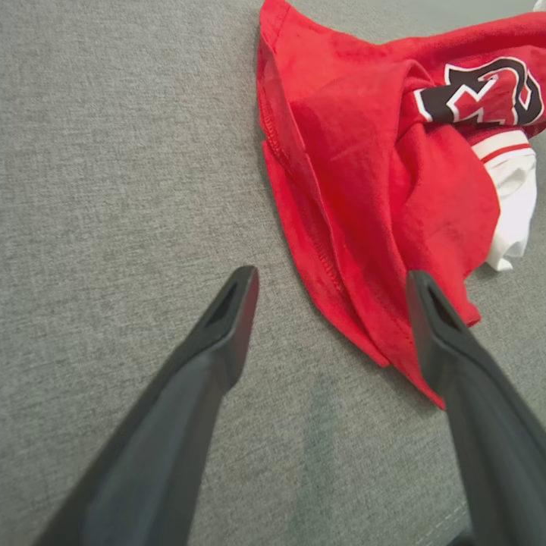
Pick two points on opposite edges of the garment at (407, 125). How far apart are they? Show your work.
Actual size ≈ 17.3 cm
Endpoints: (258, 43), (536, 196)
Size in the image = √((536 − 258)² + (196 − 43)²) = 317 px
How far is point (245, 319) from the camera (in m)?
0.092
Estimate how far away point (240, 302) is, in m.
0.093
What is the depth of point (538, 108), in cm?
20.0
